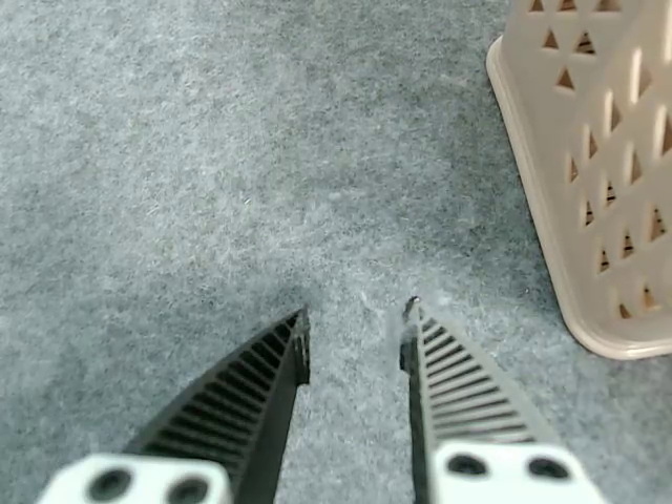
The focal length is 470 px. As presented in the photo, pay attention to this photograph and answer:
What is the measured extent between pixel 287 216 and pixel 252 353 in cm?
8.9

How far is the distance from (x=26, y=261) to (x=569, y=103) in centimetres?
21.3

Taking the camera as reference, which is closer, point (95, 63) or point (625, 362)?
point (625, 362)

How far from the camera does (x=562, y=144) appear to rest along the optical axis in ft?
0.506

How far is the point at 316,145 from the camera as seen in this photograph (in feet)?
0.665

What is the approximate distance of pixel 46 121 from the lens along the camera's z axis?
0.220 m

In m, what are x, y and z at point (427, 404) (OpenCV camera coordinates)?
(0.017, 0.028, 0.086)

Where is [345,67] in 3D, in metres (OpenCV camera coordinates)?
(0.005, -0.082, 0.213)

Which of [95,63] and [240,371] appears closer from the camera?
[240,371]

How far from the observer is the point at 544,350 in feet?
0.555

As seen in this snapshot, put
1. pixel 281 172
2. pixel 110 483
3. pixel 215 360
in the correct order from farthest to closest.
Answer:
1. pixel 281 172
2. pixel 215 360
3. pixel 110 483

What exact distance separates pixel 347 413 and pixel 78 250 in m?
0.129

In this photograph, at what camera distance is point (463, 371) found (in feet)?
0.313

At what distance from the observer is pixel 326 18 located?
0.223m

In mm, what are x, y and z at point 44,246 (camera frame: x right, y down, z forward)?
(-122, -2, 201)

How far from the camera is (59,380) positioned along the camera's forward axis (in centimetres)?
18.2

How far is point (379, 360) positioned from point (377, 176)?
74mm

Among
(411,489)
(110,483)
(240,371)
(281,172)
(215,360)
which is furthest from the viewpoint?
(281,172)

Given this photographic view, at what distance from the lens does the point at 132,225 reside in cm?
20.0

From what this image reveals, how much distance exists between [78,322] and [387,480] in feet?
0.434

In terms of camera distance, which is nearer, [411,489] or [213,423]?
[213,423]

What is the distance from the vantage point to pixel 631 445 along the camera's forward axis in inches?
6.19
